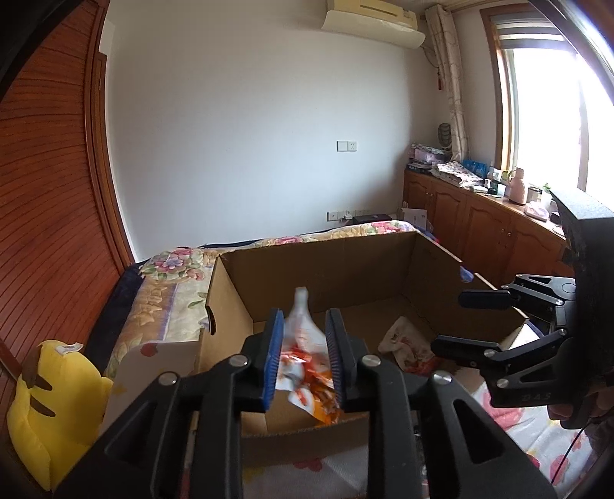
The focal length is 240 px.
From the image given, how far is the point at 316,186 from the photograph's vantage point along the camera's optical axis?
73.36 inches

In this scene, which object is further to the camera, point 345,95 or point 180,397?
point 345,95

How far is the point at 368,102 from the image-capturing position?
1.59 metres

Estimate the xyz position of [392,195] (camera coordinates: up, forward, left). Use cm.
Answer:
(55.1, 203.6, -80.3)

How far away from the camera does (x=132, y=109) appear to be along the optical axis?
1179 millimetres

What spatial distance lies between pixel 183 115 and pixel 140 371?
1.75 m

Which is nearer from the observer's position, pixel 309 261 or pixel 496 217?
pixel 309 261

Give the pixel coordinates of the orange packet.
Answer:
(307, 369)

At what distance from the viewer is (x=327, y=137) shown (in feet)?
5.52

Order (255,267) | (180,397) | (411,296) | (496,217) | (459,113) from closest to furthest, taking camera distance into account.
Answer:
(180,397) < (255,267) < (411,296) < (496,217) < (459,113)

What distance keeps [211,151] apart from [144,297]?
126.2cm

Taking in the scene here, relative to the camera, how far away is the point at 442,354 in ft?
0.46

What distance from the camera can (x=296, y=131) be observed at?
1612mm

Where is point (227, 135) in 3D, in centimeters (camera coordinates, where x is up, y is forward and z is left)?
(87.6, 151.6, 57.3)

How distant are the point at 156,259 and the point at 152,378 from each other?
0.87m

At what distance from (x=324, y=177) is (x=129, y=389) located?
1.85 metres

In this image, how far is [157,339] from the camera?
1.788 ft

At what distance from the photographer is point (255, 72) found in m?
1.31
